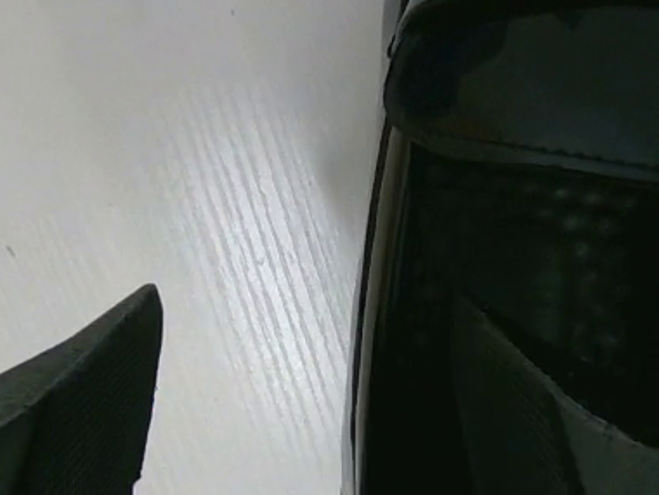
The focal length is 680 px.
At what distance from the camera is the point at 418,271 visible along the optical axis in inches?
5.24

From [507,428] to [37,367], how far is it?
0.233 ft

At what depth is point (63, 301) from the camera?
239mm

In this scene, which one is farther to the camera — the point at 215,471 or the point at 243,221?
the point at 215,471

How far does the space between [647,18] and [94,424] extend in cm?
10.5

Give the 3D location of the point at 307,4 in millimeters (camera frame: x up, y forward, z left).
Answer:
(71, 195, 6)

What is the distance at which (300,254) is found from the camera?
0.715ft

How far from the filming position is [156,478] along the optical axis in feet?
0.832

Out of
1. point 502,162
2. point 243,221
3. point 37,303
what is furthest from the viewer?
point 37,303

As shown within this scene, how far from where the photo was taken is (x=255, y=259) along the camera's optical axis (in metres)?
0.221

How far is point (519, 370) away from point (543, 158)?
33 mm

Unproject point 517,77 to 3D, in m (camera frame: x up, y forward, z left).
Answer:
(0.028, 0.111, -0.031)

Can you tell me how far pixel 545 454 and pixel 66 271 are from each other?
7.49 inches

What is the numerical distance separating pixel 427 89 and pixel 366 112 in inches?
3.30

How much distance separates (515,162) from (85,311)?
0.178 meters

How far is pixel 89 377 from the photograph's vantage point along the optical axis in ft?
0.326

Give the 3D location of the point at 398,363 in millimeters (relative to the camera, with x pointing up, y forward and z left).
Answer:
(-22, 134, -13)

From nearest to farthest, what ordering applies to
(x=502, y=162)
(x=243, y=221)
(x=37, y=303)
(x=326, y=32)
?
(x=502, y=162) → (x=326, y=32) → (x=243, y=221) → (x=37, y=303)

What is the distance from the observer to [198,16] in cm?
20.2

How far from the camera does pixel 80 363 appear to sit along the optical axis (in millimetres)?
99

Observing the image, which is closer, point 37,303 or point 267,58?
point 267,58

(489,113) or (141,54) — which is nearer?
(489,113)

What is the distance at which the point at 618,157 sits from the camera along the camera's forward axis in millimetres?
103
